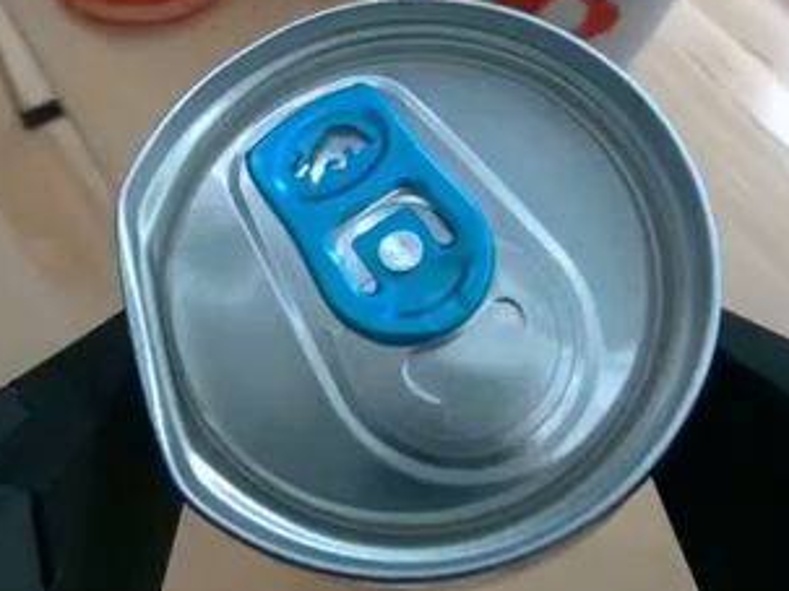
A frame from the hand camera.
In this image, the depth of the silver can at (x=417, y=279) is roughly 8.4 centimeters.
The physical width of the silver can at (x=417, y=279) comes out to 5.8 centimeters.
